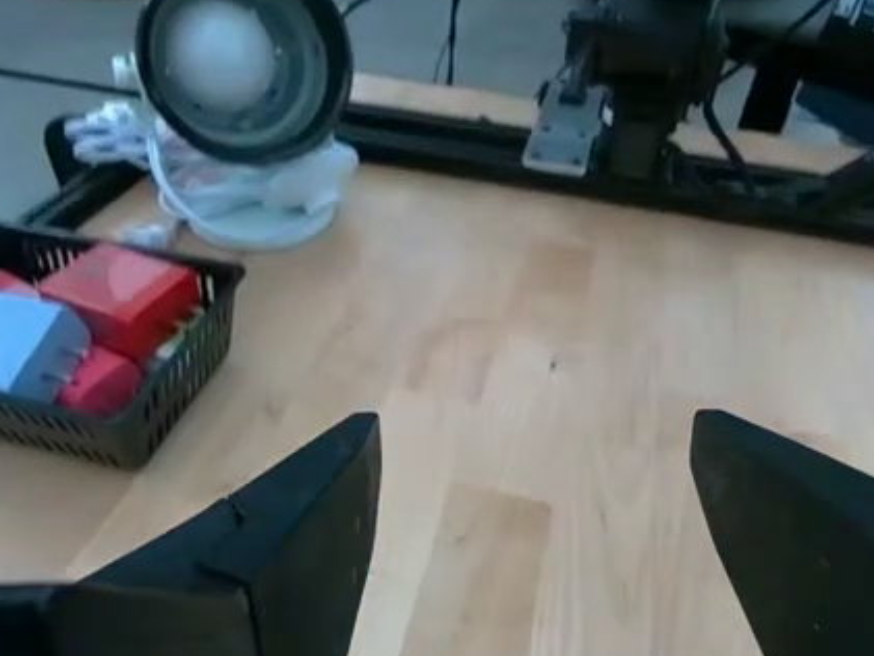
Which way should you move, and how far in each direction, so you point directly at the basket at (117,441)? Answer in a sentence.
Move the gripper 16.1 centimetres to the left and 9.2 centimetres down.
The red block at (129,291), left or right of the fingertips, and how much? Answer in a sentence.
That's 17.1 centimetres to the left.
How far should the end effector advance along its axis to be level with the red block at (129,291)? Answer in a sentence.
It's 20.2 centimetres.
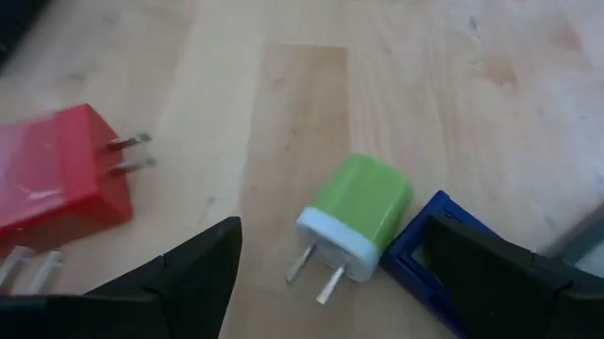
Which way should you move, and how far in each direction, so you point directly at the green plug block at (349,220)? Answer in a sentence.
Move the gripper 0.4 centimetres to the right and 0.7 centimetres up.
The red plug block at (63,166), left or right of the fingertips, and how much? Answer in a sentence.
That's 9.6 centimetres to the left.
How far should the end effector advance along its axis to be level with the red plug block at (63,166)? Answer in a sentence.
It's 0.5 centimetres.
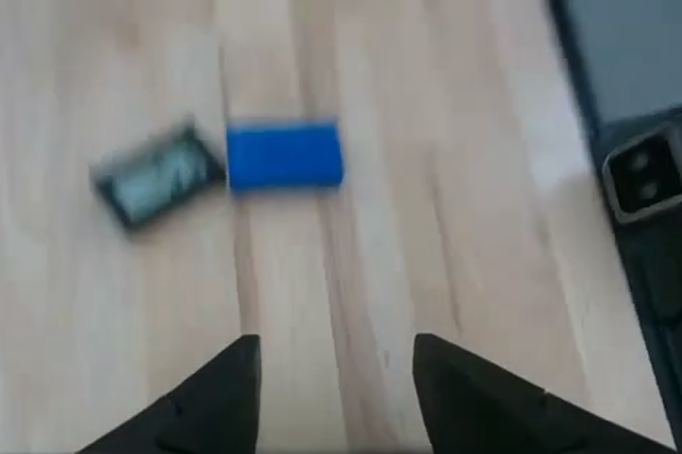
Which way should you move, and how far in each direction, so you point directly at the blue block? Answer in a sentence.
Move the gripper 1.4 centimetres to the left and 2.6 centimetres up.
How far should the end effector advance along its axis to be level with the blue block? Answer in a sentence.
It's 16.3 centimetres.
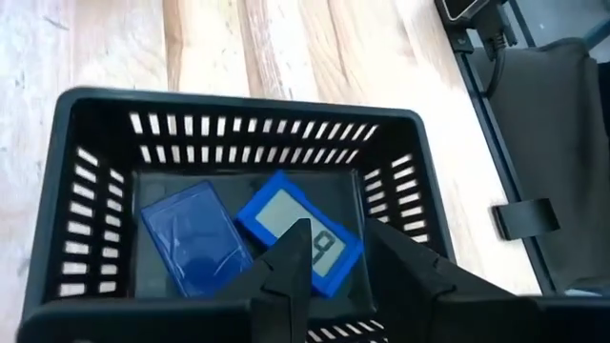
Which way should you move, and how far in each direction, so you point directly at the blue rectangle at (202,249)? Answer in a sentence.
Move the gripper 5.8 centimetres to the left and 2.4 centimetres down.
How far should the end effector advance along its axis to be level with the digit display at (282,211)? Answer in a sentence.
It's 5.1 centimetres.
